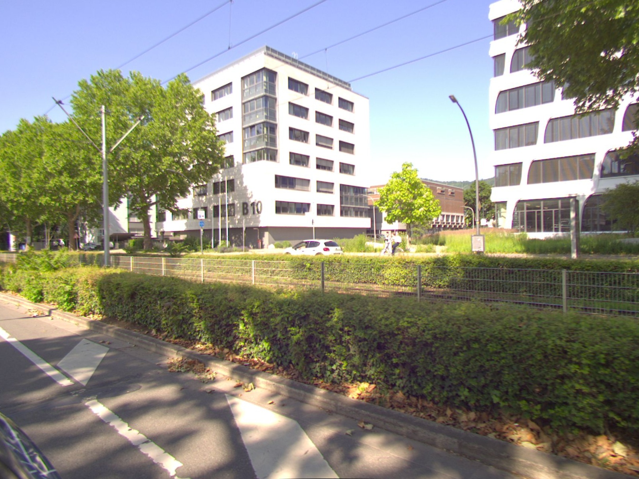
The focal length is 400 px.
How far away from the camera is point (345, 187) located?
65.0 m

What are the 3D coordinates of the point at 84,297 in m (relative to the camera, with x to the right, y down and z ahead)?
(-4.87, 1.17, 8.44)

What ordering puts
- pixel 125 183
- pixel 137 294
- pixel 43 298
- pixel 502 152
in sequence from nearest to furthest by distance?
pixel 137 294 < pixel 43 298 < pixel 502 152 < pixel 125 183

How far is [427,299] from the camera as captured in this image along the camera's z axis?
9268mm

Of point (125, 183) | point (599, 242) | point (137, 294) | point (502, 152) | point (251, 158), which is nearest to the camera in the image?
point (137, 294)

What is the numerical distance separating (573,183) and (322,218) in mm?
32475

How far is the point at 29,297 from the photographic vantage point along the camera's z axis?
10305 mm

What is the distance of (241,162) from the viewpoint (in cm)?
5367

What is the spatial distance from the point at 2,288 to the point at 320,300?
1161cm

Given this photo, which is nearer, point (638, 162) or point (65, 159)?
point (638, 162)

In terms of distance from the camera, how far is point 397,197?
32334mm

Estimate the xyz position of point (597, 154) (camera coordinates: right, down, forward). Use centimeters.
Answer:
(2341, -698, 3281)

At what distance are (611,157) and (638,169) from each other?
210cm

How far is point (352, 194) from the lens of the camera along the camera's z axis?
6407cm

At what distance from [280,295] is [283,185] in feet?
144

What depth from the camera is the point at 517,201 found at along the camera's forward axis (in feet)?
123

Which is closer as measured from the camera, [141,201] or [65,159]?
[65,159]

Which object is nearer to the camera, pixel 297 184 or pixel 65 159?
pixel 65 159

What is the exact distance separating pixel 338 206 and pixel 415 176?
28296mm

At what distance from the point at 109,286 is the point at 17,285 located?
7.06m

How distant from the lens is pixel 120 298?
24.4 feet

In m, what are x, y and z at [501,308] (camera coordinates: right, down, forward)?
(3.55, 1.31, 7.66)

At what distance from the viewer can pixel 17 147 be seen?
60.3 metres
